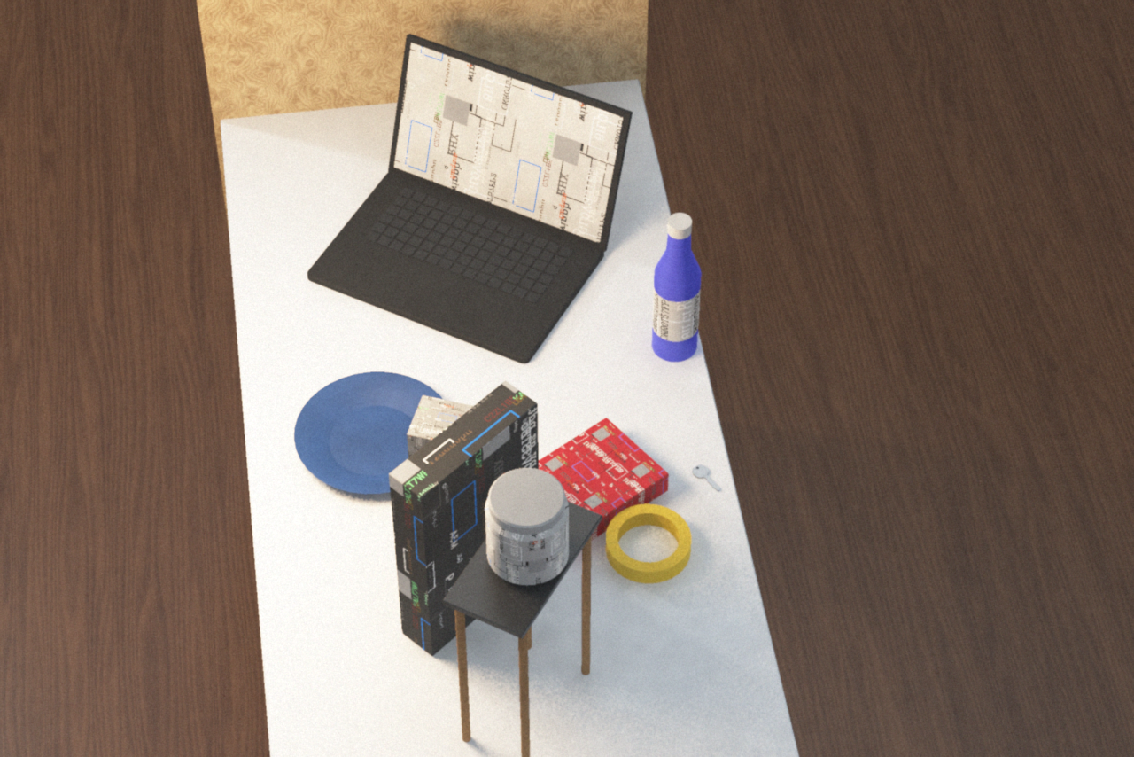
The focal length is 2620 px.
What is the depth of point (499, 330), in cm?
344.6
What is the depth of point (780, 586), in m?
4.131
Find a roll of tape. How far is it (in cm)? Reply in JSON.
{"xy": [648, 568], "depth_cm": 317.1}
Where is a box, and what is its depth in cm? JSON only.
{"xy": [454, 505], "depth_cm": 295.5}
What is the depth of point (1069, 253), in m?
4.612
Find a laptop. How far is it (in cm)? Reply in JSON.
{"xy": [483, 203], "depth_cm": 359.7}
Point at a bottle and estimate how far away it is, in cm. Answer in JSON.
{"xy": [676, 294], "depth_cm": 332.8}
